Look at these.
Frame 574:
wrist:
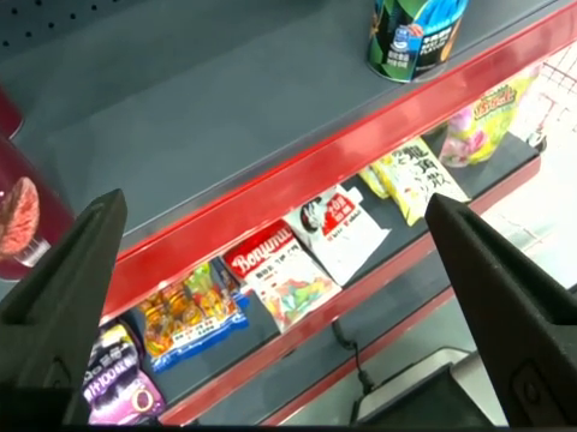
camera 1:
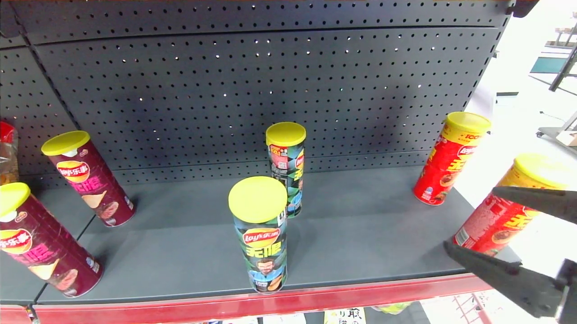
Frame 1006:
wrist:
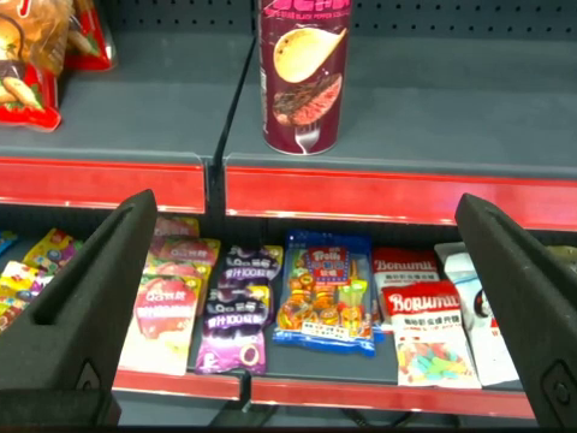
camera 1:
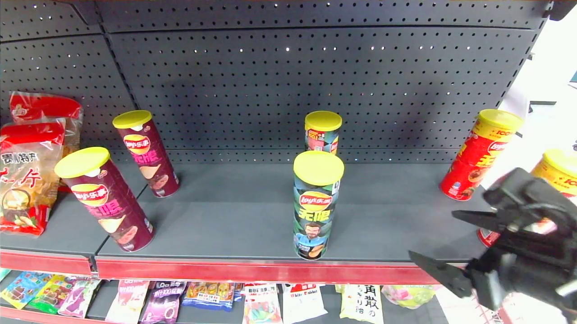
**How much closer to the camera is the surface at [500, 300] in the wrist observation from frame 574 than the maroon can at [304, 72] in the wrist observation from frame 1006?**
180 mm.

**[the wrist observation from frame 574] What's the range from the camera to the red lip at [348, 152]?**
317 mm.

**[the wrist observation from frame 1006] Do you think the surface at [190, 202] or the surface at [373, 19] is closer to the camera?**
The surface at [190, 202].

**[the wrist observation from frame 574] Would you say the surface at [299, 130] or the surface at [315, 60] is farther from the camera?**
The surface at [315, 60].

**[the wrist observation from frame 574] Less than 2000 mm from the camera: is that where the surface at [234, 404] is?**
Yes.

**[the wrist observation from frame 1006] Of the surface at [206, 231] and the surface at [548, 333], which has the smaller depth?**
The surface at [548, 333].

